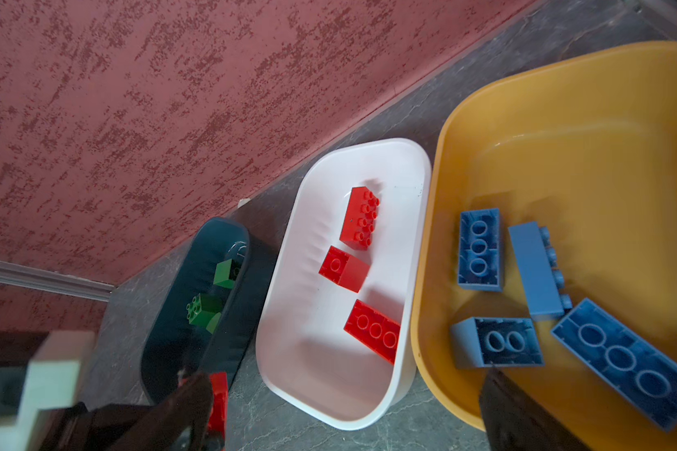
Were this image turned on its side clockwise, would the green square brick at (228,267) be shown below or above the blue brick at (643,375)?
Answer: above
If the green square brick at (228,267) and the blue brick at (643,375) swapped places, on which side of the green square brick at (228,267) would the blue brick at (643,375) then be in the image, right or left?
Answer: left
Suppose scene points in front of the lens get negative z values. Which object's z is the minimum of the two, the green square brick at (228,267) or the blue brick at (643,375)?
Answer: the green square brick
